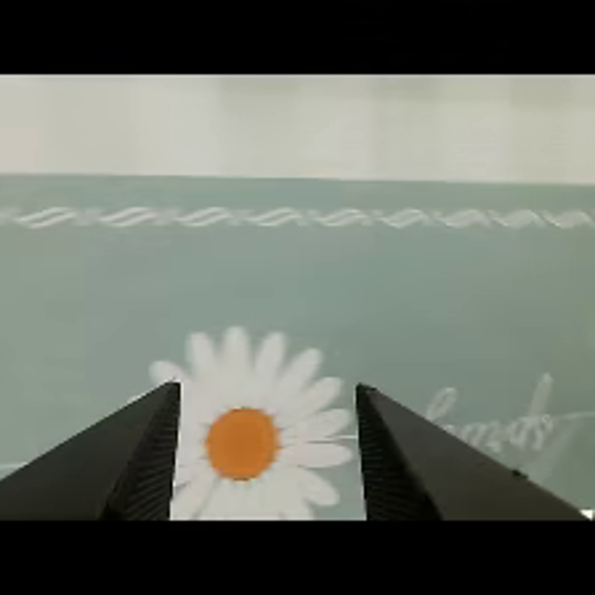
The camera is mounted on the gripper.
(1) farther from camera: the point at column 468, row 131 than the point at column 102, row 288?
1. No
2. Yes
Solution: 2
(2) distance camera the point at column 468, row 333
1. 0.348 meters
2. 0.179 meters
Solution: 1
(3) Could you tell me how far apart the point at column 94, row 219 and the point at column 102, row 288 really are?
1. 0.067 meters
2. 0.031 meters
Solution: 2
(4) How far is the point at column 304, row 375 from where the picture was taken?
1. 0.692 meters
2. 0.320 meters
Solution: 2
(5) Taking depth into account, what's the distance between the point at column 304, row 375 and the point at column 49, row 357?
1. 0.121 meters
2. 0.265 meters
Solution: 1
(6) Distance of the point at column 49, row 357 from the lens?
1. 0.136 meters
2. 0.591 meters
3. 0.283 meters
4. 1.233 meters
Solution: 3
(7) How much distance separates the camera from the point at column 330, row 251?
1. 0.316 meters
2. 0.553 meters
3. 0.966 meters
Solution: 1
